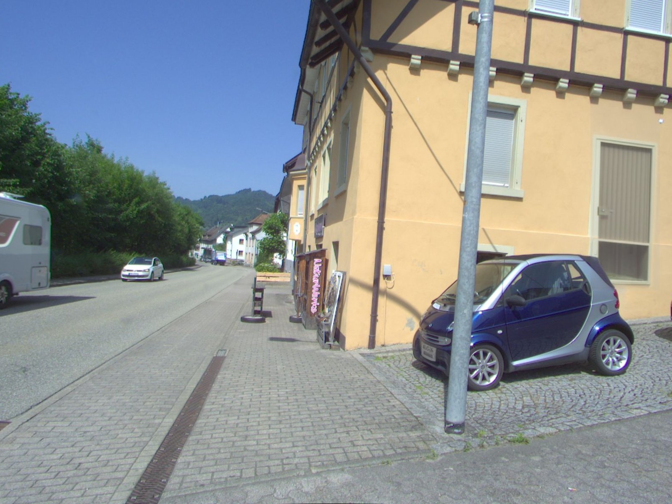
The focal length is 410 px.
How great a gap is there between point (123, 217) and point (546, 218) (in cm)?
3662

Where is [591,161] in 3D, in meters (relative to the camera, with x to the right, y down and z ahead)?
(5.08, -1.71, 8.26)

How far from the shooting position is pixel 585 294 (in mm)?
5175

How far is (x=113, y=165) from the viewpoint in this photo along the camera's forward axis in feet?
120

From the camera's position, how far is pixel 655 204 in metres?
8.54

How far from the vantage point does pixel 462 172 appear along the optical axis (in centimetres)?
779

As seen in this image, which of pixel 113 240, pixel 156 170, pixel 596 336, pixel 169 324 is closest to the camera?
pixel 596 336

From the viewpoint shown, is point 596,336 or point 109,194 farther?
point 109,194

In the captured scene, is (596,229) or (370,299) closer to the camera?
(370,299)

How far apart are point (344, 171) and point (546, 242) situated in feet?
14.9

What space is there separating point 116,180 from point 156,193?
453 cm

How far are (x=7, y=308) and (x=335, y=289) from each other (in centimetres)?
855

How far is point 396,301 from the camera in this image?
756cm

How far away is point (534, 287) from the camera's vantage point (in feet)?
20.6

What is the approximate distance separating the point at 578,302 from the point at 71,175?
2675 centimetres

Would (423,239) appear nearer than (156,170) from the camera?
Yes

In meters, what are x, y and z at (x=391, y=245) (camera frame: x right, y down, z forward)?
(1.01, -0.11, 7.52)

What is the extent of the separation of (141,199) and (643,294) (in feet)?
129

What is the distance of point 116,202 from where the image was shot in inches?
1469

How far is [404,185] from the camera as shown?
7.62 metres

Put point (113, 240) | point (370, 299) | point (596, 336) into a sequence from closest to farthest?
point (596, 336) < point (370, 299) < point (113, 240)

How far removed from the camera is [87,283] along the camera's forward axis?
20.6 meters

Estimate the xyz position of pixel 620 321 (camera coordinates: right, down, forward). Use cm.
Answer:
(359, 85, 523)
